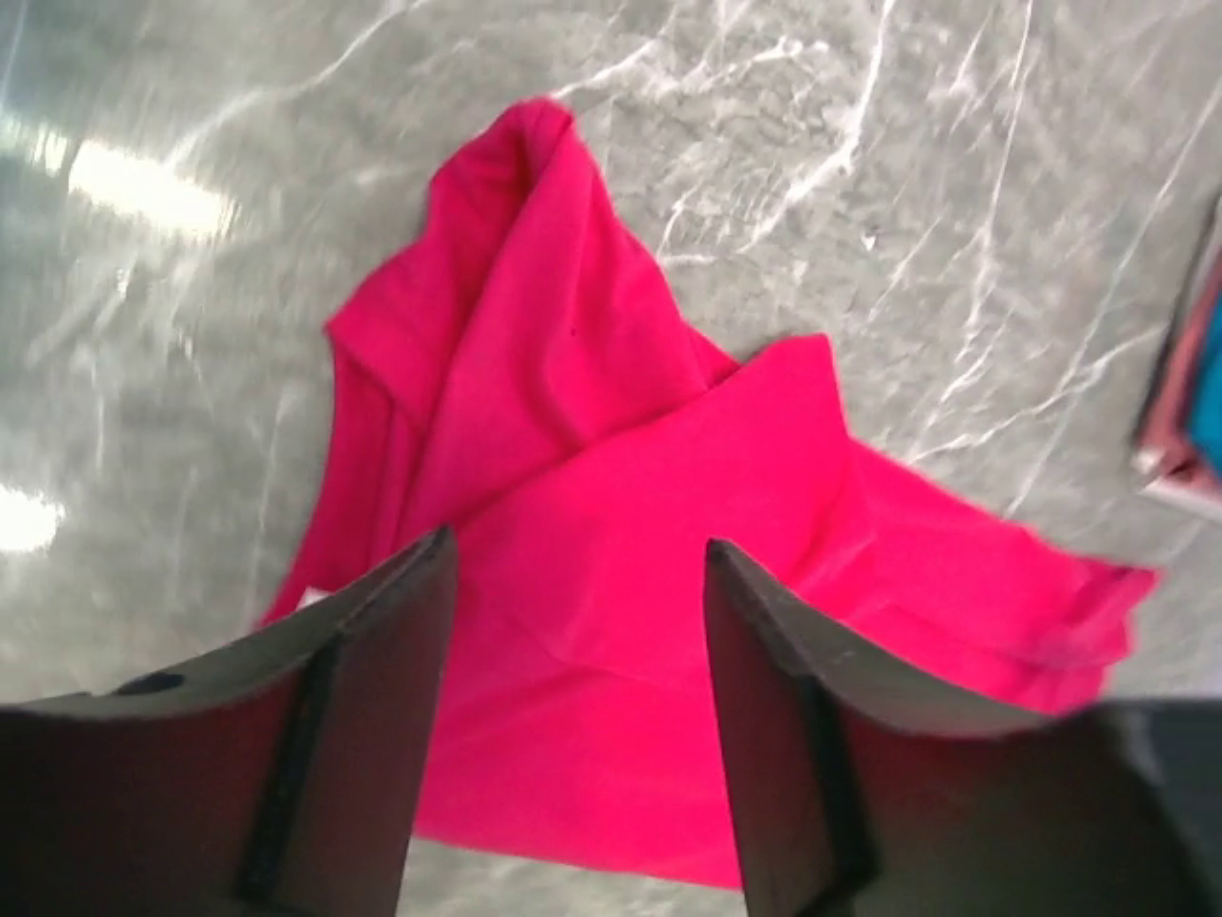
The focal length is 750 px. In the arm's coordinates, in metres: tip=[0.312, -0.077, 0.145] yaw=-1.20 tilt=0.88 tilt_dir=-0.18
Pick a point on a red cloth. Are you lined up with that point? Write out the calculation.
Red cloth: pixel (531, 402)
Spot straight below the gripper: (402, 464)
Gap right in the image ≈ 0.046 m
Gap up in the image ≈ 0.019 m
Image right, in the arm's axes = (cos(yaw), sin(yaw)) = (cos(-1.20), sin(-1.20)) = (0.362, -0.932)
Image up, in the arm's axes = (-sin(yaw), cos(yaw)) = (0.932, 0.362)
Move = gap right × image right + gap up × image up = 0.046 × (0.362, -0.932) + 0.019 × (0.932, 0.362) = (0.034, -0.036) m
Goal = tip + move = (0.312, -0.077) + (0.034, -0.036) = (0.346, -0.113) m
Length of the move = √(0.034² + (-0.036)²) = 0.050 m
Lined up (within 0.02 m)? 0.050 ≥ 0.02, so no
